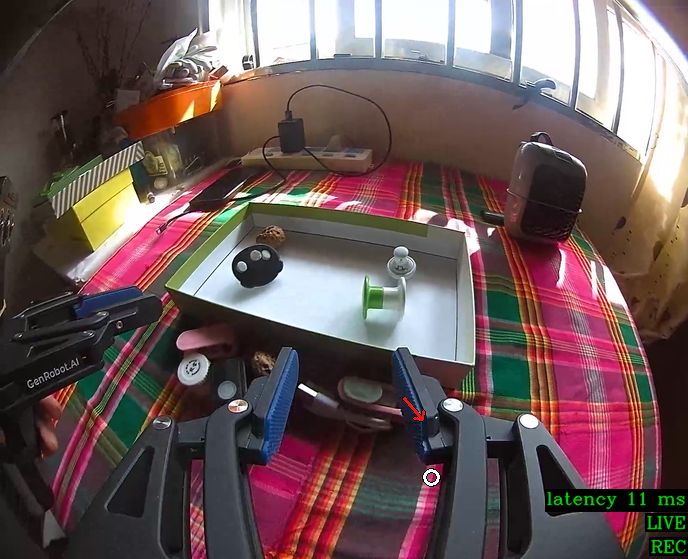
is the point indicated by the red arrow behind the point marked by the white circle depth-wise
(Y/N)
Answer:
N
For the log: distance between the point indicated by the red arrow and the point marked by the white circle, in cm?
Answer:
Approx. 9.5 cm
